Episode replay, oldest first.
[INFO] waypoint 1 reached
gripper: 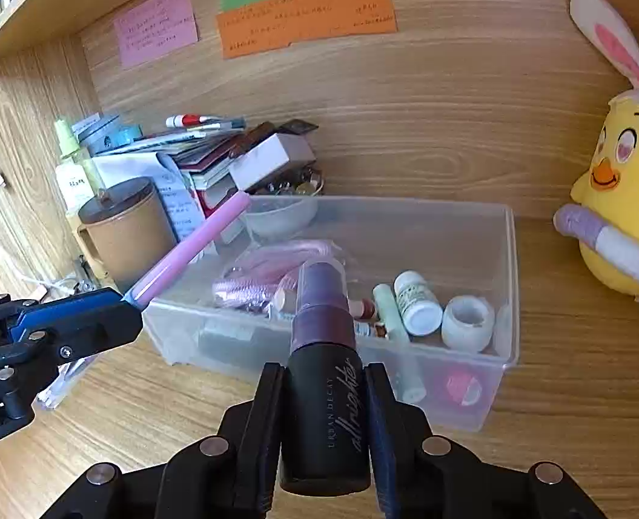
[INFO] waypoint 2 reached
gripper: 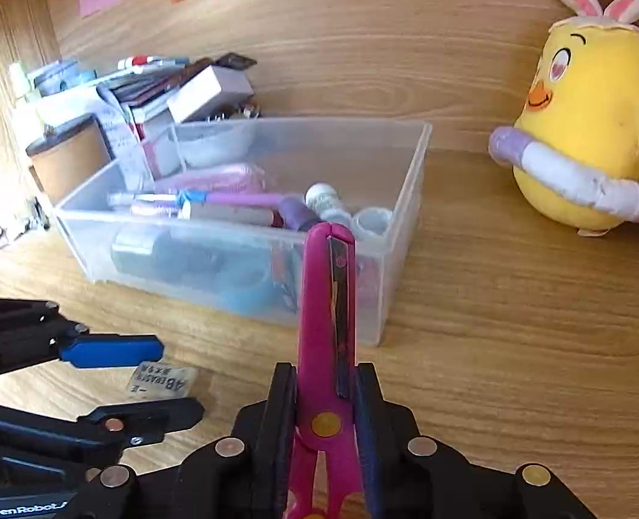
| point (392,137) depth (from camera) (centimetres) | 28 |
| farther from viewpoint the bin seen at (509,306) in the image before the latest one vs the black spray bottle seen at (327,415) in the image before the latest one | bin |
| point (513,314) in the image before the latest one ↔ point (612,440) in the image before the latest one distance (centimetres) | 12 |
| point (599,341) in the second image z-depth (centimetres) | 18 |
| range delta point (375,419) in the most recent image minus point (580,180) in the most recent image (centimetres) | -10 |
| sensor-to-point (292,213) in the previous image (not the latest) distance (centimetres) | 36 |
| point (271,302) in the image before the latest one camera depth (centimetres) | 27 |
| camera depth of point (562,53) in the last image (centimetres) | 20 |
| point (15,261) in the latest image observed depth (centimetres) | 35 |
